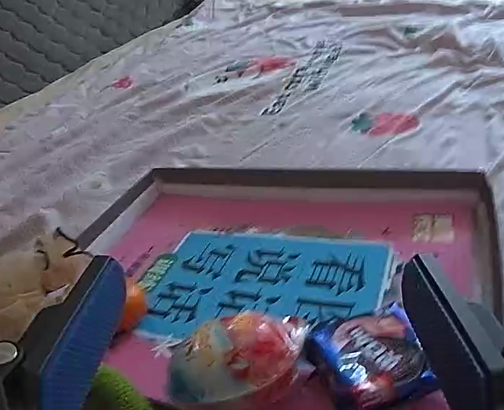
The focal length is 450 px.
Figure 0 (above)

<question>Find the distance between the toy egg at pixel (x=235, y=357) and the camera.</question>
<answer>0.194 metres</answer>
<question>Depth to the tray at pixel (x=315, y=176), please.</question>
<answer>0.367 metres</answer>
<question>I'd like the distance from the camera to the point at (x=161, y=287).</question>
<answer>0.323 metres</answer>
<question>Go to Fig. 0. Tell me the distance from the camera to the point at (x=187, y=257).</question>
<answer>0.348 metres</answer>
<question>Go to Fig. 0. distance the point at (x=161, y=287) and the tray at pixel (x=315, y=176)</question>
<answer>0.154 metres</answer>
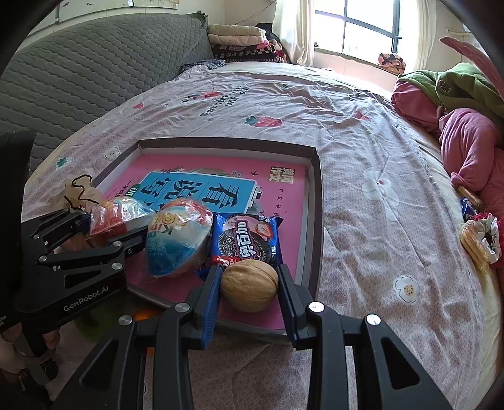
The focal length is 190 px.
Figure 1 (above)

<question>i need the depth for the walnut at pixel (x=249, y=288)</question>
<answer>0.098 metres</answer>
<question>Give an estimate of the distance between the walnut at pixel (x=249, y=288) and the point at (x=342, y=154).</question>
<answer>0.279 metres</answer>
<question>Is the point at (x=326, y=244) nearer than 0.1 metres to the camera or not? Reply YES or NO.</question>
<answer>NO</answer>
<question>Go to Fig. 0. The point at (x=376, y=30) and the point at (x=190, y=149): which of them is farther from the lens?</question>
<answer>the point at (x=376, y=30)</answer>
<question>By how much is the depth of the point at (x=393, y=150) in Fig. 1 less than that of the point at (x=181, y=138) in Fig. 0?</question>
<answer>0.221 metres</answer>
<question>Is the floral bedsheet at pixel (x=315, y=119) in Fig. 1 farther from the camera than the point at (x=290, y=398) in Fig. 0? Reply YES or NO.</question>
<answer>YES</answer>
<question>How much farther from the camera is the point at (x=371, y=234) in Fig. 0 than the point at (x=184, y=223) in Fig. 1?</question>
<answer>0.193 metres</answer>
